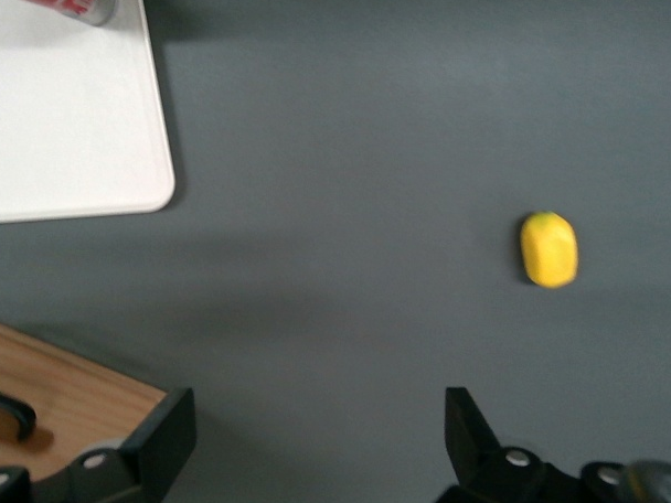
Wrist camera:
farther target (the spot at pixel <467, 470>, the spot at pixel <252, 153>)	the spot at pixel <252, 153>
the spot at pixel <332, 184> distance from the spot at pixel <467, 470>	37.0 cm
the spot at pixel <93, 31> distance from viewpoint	41.6 cm
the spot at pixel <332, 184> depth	45.5 cm
